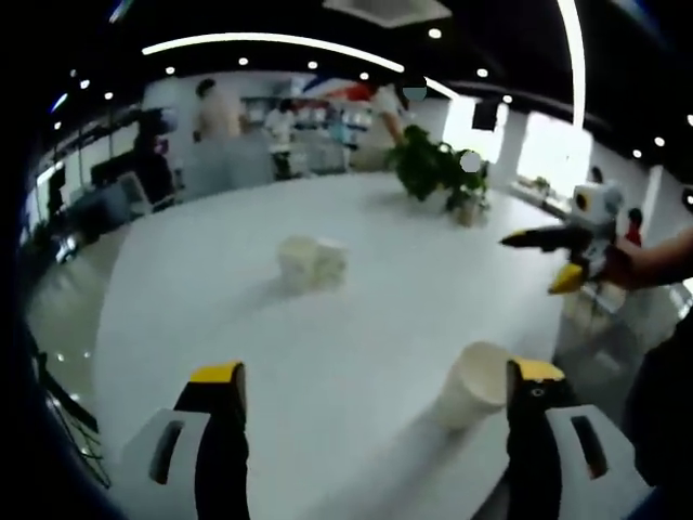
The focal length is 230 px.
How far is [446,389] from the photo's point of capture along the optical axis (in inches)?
7.73

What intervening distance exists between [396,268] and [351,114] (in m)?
5.18

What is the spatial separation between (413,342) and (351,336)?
9.2 cm

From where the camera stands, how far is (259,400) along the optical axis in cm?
21.8

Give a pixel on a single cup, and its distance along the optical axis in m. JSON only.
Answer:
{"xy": [472, 381], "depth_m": 0.166}

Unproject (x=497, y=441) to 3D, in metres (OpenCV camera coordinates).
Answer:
(0.158, 0.217, 0.191)

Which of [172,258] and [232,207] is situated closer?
[172,258]

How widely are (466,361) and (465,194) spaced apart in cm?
71.6

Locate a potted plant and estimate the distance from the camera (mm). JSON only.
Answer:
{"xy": [437, 170], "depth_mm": 697}

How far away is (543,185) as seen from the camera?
10.652 feet

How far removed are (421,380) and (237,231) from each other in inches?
22.61

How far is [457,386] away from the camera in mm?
174

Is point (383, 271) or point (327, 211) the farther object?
point (327, 211)

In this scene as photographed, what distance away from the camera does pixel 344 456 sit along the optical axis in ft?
0.59

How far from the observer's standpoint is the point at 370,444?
19.5 centimetres

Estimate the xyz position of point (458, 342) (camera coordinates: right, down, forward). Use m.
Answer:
(0.140, 0.121, 0.334)

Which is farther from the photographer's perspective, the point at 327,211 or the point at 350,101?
the point at 350,101

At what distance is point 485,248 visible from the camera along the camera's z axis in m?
0.65

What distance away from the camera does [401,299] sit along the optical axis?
1.344 ft

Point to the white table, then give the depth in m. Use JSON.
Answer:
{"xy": [357, 336], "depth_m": 0.327}
